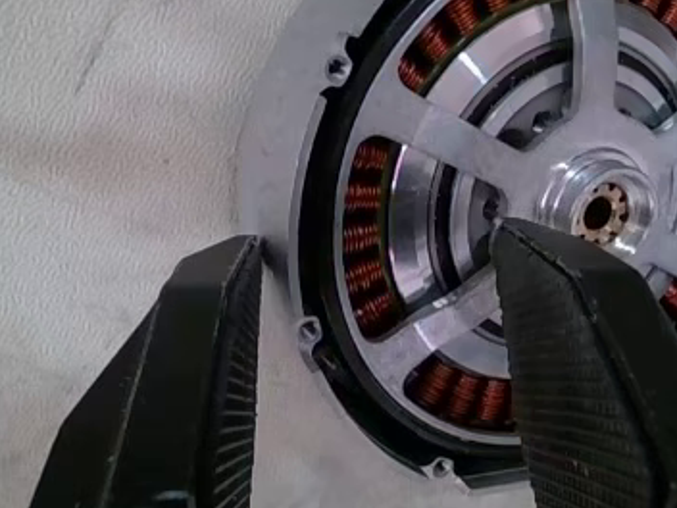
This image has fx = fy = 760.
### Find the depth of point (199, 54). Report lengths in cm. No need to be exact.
12 cm

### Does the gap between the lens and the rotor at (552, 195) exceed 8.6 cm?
Yep

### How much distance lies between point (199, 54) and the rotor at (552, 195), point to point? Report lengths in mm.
62 mm

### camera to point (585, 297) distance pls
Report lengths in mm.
75 mm

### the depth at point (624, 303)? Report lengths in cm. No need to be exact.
7 cm

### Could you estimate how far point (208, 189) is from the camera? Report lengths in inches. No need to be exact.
5 in

